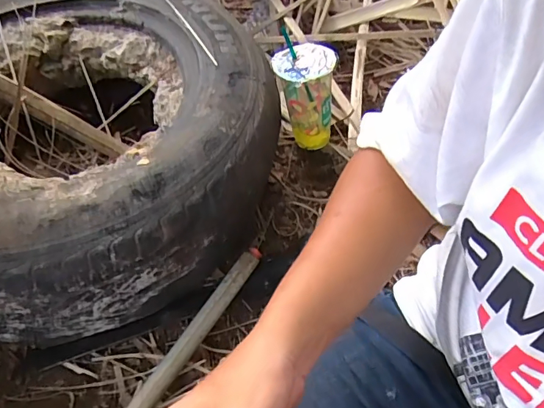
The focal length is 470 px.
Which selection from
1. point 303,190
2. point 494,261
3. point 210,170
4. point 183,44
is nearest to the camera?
point 494,261

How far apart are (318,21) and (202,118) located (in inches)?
23.42

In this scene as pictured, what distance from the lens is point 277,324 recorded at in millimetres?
301

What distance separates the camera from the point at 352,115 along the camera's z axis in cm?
81.9

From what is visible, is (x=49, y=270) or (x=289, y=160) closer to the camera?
(x=49, y=270)

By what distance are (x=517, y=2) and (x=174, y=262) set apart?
0.408 metres

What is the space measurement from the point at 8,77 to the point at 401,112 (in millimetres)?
592

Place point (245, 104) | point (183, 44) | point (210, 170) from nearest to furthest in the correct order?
1. point (210, 170)
2. point (245, 104)
3. point (183, 44)

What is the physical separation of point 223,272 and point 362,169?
34.1cm

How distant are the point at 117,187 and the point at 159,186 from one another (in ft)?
0.139

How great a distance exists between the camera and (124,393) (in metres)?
0.576

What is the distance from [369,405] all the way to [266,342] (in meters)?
0.178

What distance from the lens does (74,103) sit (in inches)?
33.14

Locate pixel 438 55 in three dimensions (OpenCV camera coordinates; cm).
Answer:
(10.3, -9.1, 28.5)

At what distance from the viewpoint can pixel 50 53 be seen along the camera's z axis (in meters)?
0.738

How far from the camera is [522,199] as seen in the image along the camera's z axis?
246 millimetres

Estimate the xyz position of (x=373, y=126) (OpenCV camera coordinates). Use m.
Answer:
(0.085, -0.065, 0.387)

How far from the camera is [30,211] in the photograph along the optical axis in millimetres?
475

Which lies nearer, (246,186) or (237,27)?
(246,186)

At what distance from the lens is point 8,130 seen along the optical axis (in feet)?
2.187

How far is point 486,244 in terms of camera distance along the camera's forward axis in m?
0.279

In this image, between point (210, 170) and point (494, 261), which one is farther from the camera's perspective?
point (210, 170)

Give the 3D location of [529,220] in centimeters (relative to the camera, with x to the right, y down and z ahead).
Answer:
(13.8, 0.9, 24.6)
